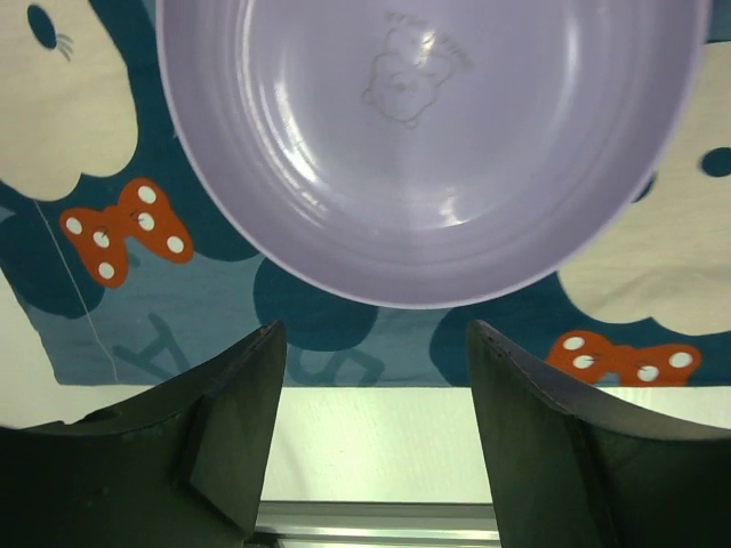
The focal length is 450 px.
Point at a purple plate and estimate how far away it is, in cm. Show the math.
Position in the image: (415, 153)
Edge pixels: (186, 154), (659, 154)
Apparent size = 659 - 186 = 473 px
Physical size ≈ 19.1 cm
Depth = focal length * physical size / apparent size = 450 * 19.1 / 473 = 18.2 cm
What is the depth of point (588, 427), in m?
0.065
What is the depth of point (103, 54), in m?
0.206
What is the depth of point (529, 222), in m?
0.201
